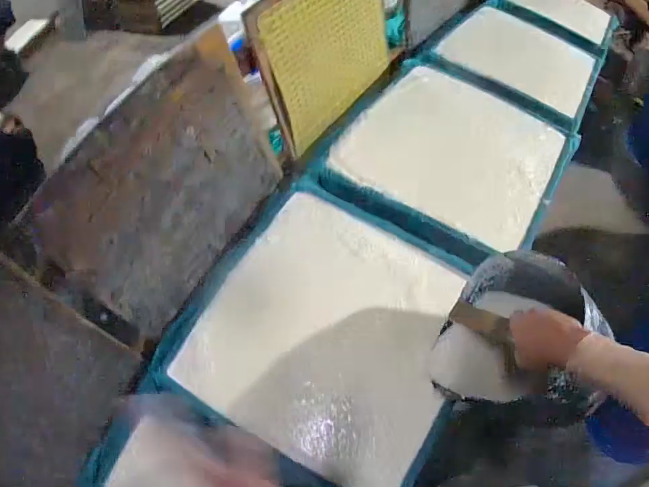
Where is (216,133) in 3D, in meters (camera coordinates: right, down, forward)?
(-0.213, -0.211, 0.750)

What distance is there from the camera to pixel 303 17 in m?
0.79

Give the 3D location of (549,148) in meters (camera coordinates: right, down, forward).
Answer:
(0.561, -0.265, 0.923)

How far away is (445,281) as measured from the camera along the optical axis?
2.475 feet

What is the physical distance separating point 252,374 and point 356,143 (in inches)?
22.28

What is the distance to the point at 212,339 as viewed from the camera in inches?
30.10

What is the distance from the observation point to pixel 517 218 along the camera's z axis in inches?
32.98

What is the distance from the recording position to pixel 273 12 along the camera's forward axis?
719mm

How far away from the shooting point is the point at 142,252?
27.50 inches

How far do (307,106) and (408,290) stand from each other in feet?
1.60

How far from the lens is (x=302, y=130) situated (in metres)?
0.96

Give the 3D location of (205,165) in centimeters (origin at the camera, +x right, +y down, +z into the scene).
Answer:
(-23.1, -15.1, 75.3)

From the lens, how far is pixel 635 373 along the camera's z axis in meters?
0.32

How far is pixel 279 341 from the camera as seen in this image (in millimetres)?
754
